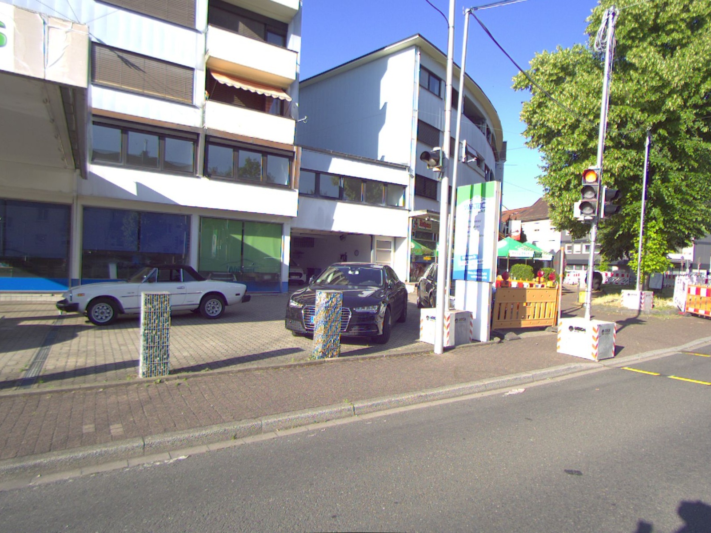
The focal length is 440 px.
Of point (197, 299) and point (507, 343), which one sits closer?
point (507, 343)

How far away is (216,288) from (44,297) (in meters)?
6.85

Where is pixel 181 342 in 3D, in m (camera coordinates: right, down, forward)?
(-2.91, 1.21, 7.33)

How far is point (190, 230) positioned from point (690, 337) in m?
15.6

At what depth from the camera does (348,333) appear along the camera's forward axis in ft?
25.0

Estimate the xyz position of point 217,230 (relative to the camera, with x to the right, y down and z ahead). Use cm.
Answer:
(-530, -134, 1695)

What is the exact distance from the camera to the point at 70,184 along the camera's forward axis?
13771 millimetres

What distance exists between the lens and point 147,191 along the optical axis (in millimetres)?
14919

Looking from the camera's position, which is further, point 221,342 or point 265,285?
point 265,285

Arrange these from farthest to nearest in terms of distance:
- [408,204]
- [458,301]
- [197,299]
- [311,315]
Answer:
[408,204]
[197,299]
[458,301]
[311,315]

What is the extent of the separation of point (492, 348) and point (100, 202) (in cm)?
1355

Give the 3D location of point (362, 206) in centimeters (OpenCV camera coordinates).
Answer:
(34, -267, 2022)

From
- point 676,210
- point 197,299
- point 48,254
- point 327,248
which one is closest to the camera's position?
point 197,299

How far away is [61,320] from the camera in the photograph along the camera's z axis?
9.34 m

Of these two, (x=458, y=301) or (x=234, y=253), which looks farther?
(x=234, y=253)

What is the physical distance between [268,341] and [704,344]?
910cm

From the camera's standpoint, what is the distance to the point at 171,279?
11.3 metres

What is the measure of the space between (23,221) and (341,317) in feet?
40.1

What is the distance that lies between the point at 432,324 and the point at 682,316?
1143cm

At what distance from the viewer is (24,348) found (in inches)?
264

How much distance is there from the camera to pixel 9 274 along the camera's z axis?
13622 mm

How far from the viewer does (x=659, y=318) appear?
13064 mm

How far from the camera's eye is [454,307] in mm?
8504
